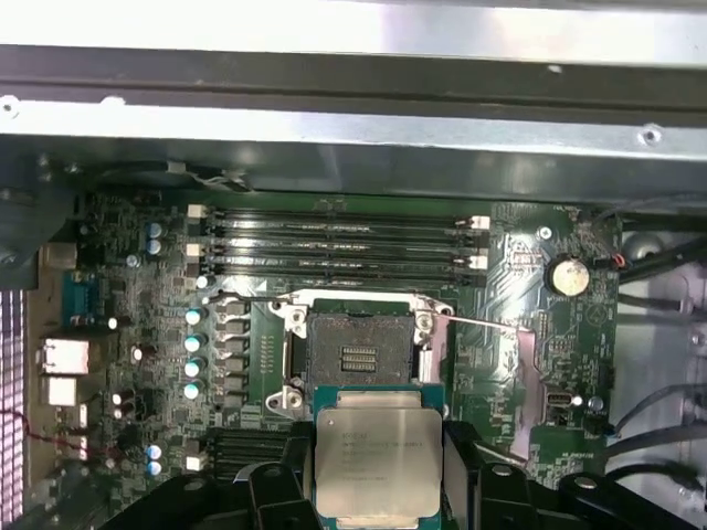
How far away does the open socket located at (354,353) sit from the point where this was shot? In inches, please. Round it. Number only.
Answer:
10
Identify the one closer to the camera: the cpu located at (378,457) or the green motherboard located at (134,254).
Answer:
cpu
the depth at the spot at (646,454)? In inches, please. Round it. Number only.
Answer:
10
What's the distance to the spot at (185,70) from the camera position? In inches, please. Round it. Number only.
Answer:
4
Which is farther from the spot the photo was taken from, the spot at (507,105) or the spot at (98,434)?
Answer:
spot at (98,434)
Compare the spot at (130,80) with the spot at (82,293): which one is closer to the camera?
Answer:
spot at (130,80)
